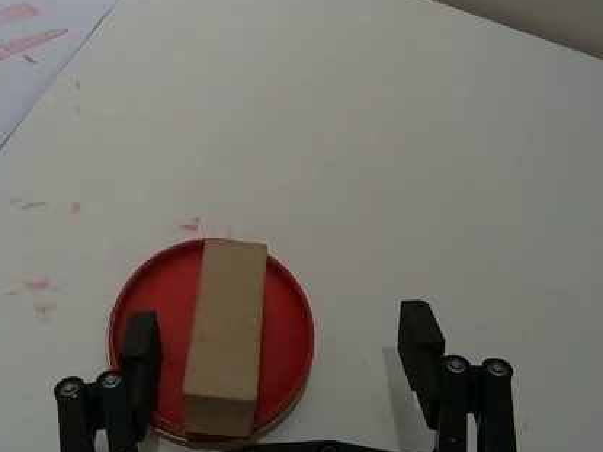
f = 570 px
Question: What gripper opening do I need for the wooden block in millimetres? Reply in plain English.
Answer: 19 mm

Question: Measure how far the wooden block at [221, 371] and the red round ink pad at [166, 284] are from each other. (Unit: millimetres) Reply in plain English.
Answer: ~54 mm

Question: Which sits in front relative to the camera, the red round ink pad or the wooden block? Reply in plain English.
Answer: Closer: the wooden block

